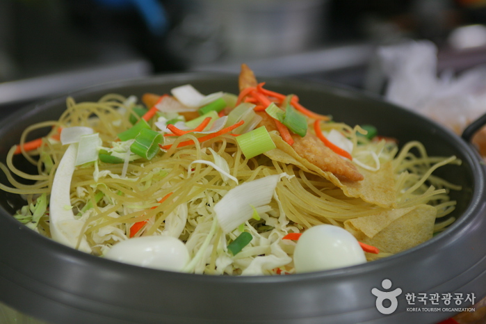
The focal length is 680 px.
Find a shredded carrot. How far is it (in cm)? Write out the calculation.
Location: (206, 136)
Edge pixels: (161, 148), (244, 122)
Span in the image = sqrt((244 - 161)^2 + (148 - 122)^2) = 87 px
Actual span ≈ 6.3 cm
Depth = focal length * actual span / span in the image = 680 * 6.3 / 87 = 49.2 cm
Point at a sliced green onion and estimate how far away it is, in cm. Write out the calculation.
Location: (243, 201)
Edge pixels: (217, 222), (279, 175)
Span in the image = sqrt((279 - 217)^2 + (222 - 175)^2) = 78 px
Actual span ≈ 5.2 cm
Depth = focal length * actual span / span in the image = 680 * 5.2 / 78 = 45.3 cm
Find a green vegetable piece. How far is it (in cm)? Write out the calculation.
Location: (255, 142)
Edge pixels: (239, 145), (271, 139)
Span in the image = sqrt((271 - 239)^2 + (145 - 139)^2) = 33 px
Actual span ≈ 2.3 cm
Depth = focal length * actual span / span in the image = 680 * 2.3 / 33 = 47.4 cm
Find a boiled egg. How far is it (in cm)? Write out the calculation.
Location: (151, 252)
Edge pixels: (108, 250), (188, 254)
Span in the image = sqrt((188 - 108)^2 + (254 - 250)^2) = 80 px
Actual span ≈ 4.9 cm
Depth = focal length * actual span / span in the image = 680 * 4.9 / 80 = 41.7 cm
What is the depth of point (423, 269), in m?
0.407
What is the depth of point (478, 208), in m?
0.459
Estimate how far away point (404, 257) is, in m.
0.404
